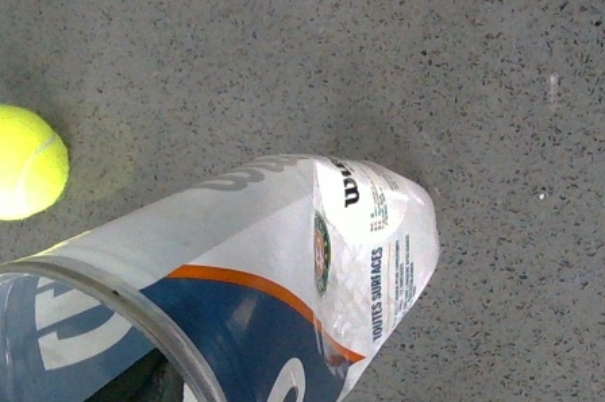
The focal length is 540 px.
Operator: How far apart are the fingertips and the can @ x=272, y=274? No need to be exact. Tell me briefly.
Robot: 4 centimetres from the fingertips.
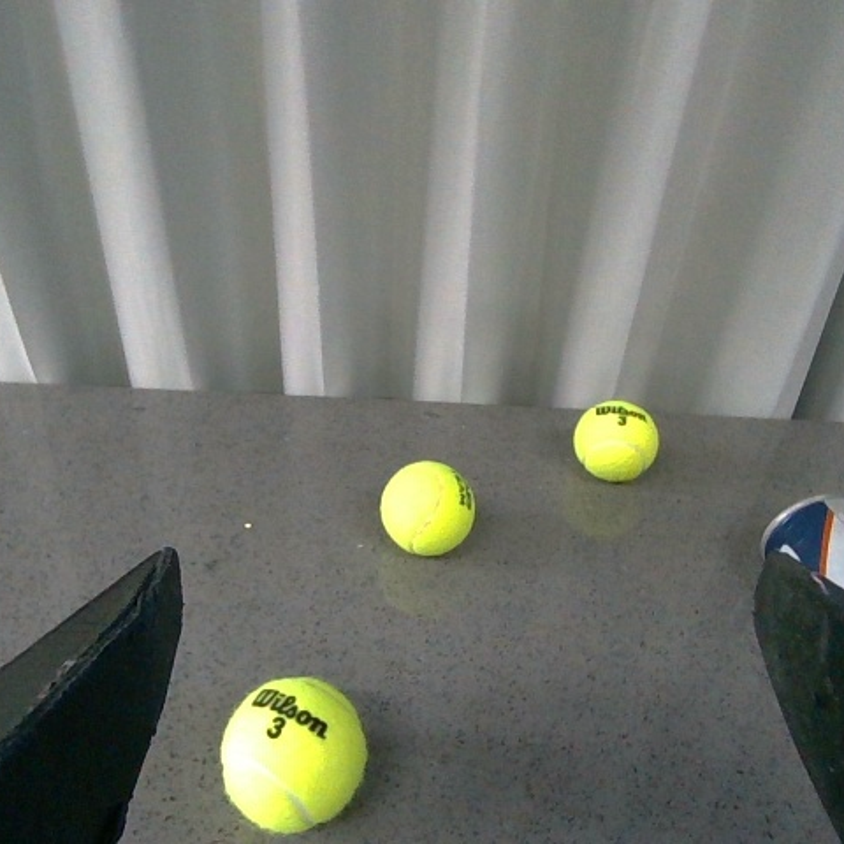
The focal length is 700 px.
Operator: How far apart are the fingertips and the can @ x=827, y=531? No need to be exact. Tell me briefly.
Robot: 38 centimetres from the fingertips.
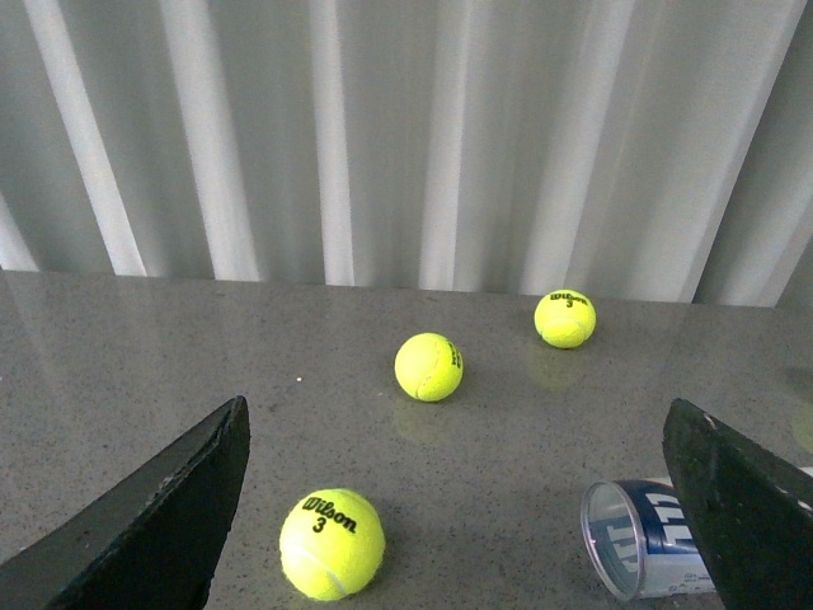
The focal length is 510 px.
Operator: How far apart are the fingertips and the yellow-green ball @ x=332, y=539? No need to be exact. Tell me briefly.
Robot: 25 centimetres from the fingertips.
